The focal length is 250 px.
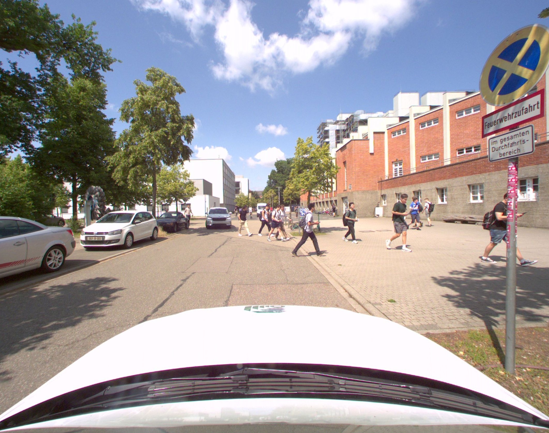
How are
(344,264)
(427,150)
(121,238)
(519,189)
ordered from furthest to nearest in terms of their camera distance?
(427,150) > (519,189) > (121,238) > (344,264)

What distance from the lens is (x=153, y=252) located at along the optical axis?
356 inches

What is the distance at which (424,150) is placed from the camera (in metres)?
26.0

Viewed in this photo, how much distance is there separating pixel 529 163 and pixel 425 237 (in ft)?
23.3

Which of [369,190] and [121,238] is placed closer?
[121,238]

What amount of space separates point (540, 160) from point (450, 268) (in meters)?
11.6

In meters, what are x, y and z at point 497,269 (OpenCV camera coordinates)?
(5.01, 1.19, 6.01)

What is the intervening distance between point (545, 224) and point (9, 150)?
3109 cm

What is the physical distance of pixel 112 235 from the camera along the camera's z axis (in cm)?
874

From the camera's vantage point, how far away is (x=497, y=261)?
6820 mm

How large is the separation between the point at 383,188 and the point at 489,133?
28.0 metres

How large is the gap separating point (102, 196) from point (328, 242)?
1589 cm

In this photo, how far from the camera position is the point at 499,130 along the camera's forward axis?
243cm

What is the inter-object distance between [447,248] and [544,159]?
8865 millimetres

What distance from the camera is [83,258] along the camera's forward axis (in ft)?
24.7

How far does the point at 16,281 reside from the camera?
5084mm

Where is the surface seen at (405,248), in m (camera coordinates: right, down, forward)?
(4.62, 1.11, 9.22)

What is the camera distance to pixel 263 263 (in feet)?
23.6

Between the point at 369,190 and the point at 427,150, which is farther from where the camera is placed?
the point at 369,190

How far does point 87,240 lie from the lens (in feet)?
28.3

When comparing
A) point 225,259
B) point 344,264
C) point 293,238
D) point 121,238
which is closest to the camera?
point 344,264

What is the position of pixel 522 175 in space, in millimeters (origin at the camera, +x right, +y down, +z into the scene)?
(12856, -2129, 13767)

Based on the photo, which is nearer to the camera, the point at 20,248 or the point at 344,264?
the point at 20,248
